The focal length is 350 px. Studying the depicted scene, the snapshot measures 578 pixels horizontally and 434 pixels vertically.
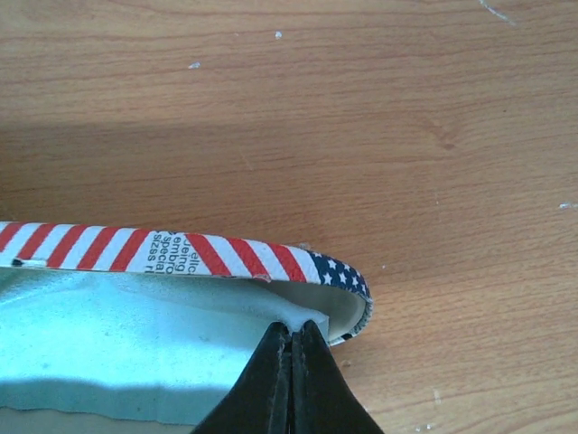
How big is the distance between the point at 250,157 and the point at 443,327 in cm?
10.0

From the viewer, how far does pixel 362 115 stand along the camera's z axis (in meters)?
0.14

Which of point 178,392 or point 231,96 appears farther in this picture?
point 231,96

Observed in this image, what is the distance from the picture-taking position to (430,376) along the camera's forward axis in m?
0.14

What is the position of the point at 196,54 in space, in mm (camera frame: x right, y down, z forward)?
(-37, -64, 140)

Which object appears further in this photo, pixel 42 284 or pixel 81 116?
pixel 81 116

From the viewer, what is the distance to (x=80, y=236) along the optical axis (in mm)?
88

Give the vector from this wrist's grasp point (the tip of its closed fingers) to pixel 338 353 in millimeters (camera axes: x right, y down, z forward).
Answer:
(17, 20, 39)

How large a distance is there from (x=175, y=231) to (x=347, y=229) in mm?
67

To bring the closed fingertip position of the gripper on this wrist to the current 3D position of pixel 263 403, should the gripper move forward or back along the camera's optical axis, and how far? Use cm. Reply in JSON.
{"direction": "back", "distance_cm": 4.0}

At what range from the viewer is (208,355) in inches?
4.62

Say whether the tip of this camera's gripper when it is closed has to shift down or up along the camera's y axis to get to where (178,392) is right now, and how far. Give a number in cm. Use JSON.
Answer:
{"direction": "down", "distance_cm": 2.8}

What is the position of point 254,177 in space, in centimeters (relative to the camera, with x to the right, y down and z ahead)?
(-1.3, -1.5, 13.8)

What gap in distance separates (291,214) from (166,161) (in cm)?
5.3

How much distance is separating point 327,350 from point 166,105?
0.11 m

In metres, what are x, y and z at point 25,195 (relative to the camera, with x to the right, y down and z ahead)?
(-0.103, -0.008, 0.138)

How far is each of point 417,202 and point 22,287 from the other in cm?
14.3

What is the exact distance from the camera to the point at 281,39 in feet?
0.46

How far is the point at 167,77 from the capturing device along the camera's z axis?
0.459 feet

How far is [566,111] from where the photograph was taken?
14.0 cm

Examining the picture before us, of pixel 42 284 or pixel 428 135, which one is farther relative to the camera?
pixel 428 135

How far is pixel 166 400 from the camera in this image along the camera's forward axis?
11.9 centimetres

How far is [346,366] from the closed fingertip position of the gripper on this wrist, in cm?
5.1

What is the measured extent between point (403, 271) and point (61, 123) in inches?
5.77

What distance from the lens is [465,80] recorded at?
0.14m
